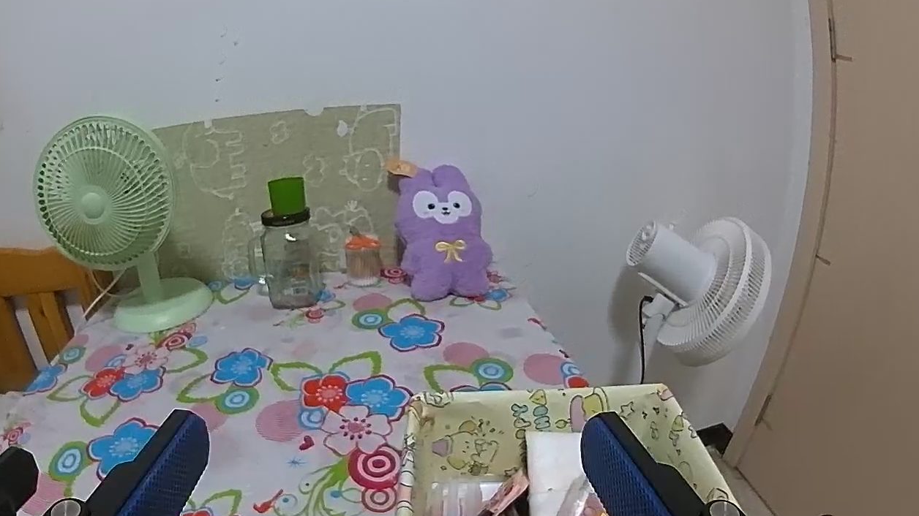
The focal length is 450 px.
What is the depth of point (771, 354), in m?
0.943
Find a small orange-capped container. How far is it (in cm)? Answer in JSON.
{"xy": [363, 258], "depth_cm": 70.2}
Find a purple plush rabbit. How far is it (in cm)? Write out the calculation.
Position in the image: (443, 234)
Edges: (399, 238), (481, 229)
Size in pixels = √((481 − 399)² + (238 − 229)²) = 82 px
Actual size ≈ 12.7 cm
Depth = focal length × actual size / size in pixels = 450 × 12.7 / 82 = 69.7 cm
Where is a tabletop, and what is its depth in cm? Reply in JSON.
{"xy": [266, 488], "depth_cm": 34.5}
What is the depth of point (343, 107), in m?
0.689
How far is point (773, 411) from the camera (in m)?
0.925
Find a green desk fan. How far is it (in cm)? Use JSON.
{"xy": [105, 203], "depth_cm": 48.0}
